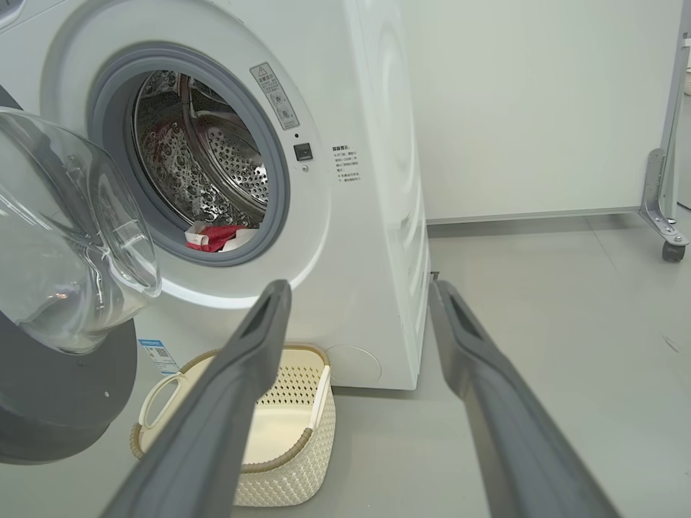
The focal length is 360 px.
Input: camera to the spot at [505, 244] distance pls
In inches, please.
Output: 35.6 inches.
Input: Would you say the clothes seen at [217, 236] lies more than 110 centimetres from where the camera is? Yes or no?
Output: No.
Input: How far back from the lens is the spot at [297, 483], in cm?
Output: 42.0 centimetres.
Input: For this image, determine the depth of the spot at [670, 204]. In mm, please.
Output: 807 millimetres.
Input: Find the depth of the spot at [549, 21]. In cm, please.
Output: 68.8 centimetres.
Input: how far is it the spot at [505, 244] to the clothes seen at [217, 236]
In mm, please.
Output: 700 millimetres.
